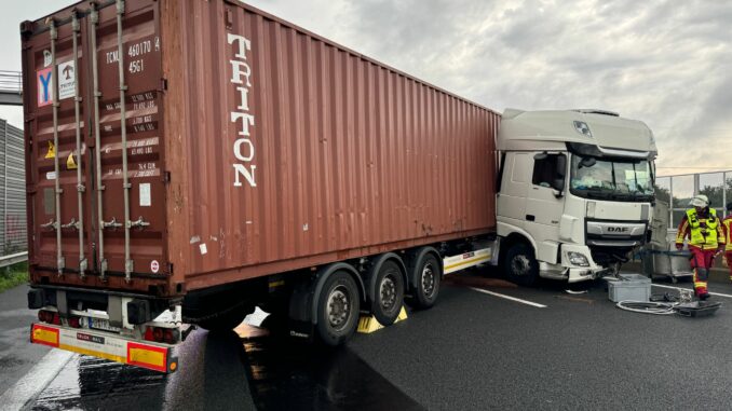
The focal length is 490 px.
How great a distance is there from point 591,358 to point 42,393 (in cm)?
498

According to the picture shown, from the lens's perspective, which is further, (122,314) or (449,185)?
(449,185)

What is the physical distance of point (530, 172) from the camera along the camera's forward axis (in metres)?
8.62

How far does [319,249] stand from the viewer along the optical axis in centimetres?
512

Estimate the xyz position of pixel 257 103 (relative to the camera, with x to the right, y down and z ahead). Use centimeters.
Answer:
(-98, -93, 444)

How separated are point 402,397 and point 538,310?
3796 millimetres

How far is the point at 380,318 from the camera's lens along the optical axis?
6.12m

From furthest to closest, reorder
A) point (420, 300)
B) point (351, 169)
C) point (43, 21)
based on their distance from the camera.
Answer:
1. point (420, 300)
2. point (351, 169)
3. point (43, 21)

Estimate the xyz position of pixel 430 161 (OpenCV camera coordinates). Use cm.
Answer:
(95, -66, 728)

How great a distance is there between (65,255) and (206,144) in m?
1.68

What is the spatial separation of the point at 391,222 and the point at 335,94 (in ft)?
6.01

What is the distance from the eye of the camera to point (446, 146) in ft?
25.5

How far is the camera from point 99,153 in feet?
13.1

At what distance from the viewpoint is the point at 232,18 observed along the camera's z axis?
420cm

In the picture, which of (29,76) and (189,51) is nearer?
(189,51)

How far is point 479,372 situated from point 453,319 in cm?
207

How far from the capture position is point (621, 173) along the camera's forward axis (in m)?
8.26

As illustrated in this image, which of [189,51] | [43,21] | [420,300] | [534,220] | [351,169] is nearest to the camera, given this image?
[189,51]

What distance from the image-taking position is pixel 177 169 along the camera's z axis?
142 inches

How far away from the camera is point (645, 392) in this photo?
397cm

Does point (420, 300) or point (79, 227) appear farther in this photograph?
point (420, 300)

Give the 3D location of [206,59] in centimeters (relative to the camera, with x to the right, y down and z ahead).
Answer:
(-128, -117, 395)

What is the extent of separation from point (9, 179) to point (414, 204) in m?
9.48
